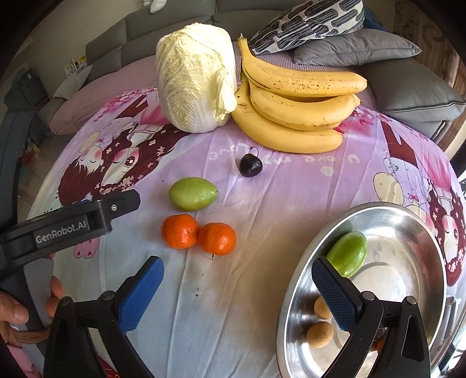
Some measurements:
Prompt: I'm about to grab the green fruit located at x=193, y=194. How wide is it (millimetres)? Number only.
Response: 38

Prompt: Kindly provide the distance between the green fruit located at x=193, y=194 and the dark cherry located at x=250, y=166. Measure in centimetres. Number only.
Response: 7

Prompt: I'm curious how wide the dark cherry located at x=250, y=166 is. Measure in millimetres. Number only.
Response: 28

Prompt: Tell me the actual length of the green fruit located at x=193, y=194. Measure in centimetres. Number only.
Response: 5

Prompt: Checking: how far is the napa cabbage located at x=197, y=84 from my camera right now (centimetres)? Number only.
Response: 17

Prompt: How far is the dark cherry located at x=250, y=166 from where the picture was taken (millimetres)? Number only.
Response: 206

